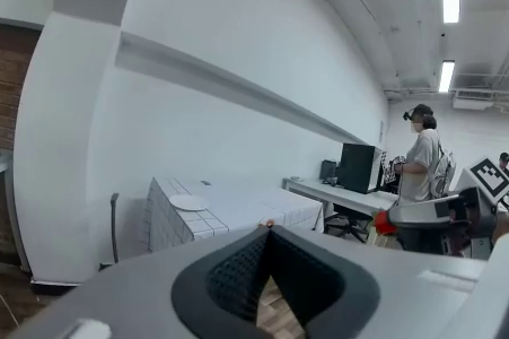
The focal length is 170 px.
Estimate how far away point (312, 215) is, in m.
0.91
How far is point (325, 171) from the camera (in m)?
2.06
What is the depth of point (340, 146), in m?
2.31
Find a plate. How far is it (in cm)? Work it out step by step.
Location: (186, 202)
Edge pixels: (170, 202), (207, 202)
Size in the image = 207 - 170 = 37 px
Physical size ≈ 14.0 cm
Distance from the camera = focal length × physical size / size in the image = 170 × 14.0 / 37 = 64.3 cm
